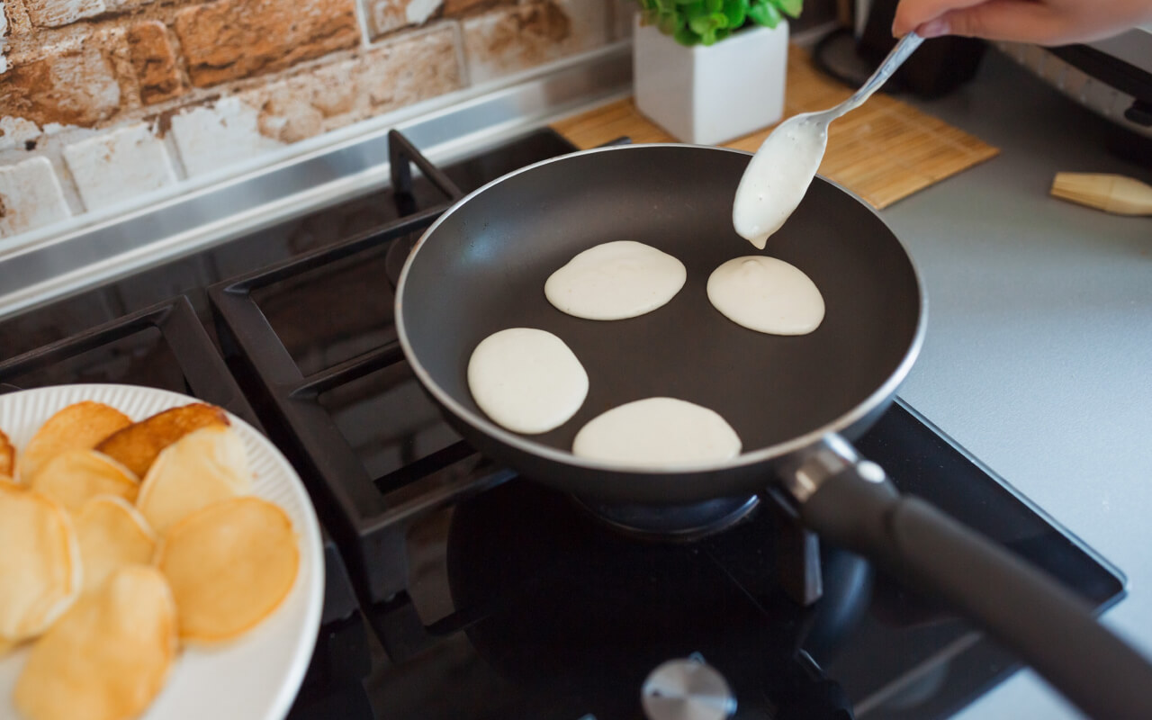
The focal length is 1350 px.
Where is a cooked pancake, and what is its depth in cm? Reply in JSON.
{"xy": [229, 567], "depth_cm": 60.8}
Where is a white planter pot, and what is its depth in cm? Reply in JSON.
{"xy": [711, 82], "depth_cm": 90.5}
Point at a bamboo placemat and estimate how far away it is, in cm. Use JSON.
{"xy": [854, 140], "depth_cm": 94.1}
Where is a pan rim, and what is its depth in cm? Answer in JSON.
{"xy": [665, 470], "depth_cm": 60.7}
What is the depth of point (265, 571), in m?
0.610
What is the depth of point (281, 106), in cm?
89.3
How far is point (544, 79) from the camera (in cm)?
98.4
